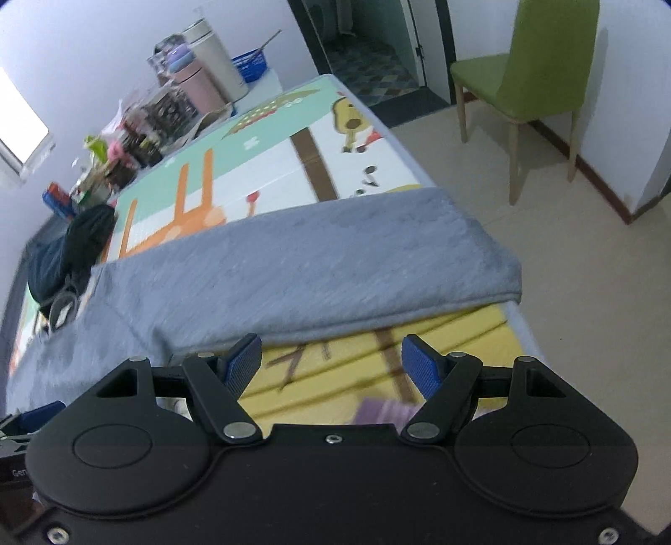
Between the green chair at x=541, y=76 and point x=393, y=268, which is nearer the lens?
Point x=393, y=268.
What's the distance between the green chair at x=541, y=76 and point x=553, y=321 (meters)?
Approx. 0.868 m.
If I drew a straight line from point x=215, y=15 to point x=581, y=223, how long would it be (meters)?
Approx. 1.849 m.
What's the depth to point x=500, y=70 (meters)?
Approx. 0.998 m.
